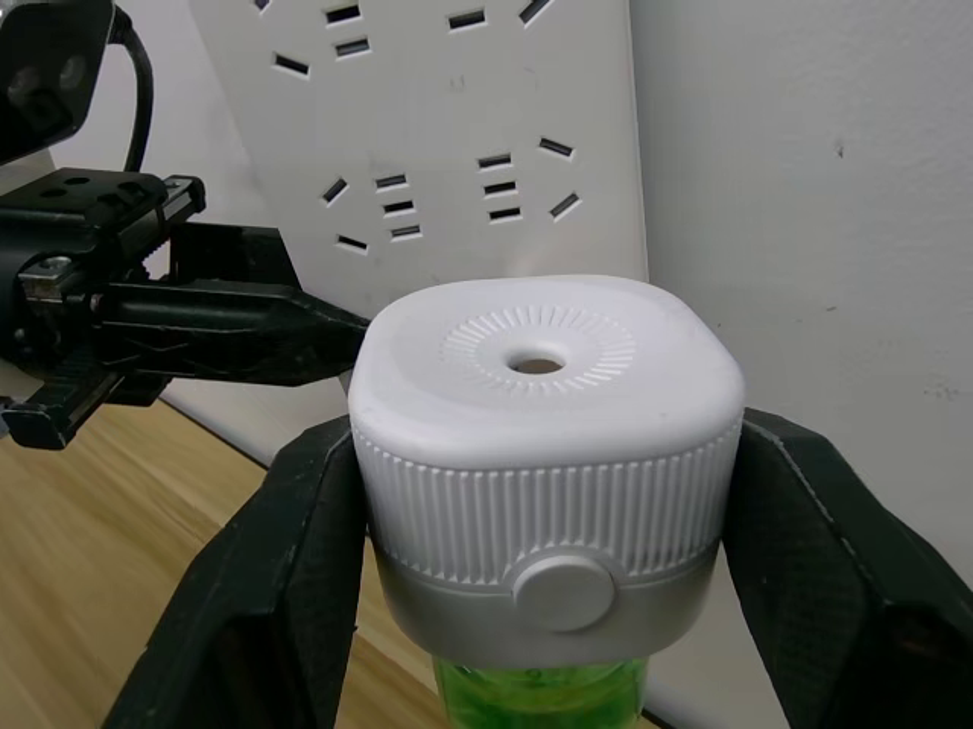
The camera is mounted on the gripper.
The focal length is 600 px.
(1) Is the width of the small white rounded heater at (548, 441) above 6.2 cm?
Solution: No.
